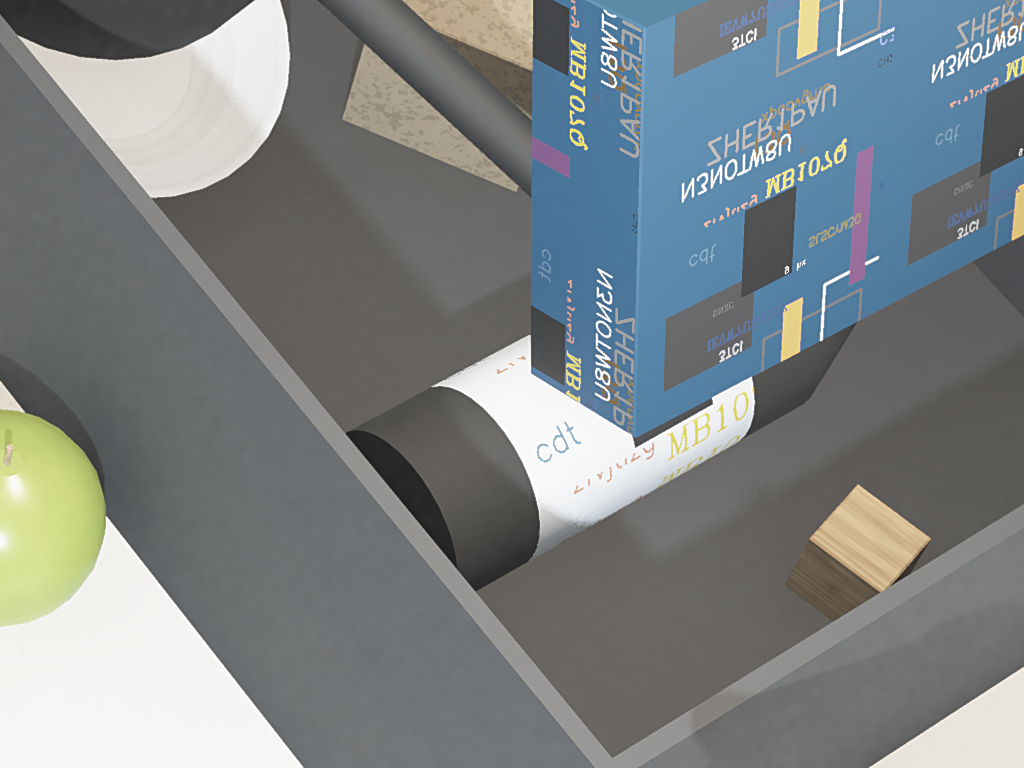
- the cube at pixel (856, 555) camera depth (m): 1.40
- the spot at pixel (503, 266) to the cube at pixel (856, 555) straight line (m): 0.20
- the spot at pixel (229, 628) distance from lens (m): 1.33
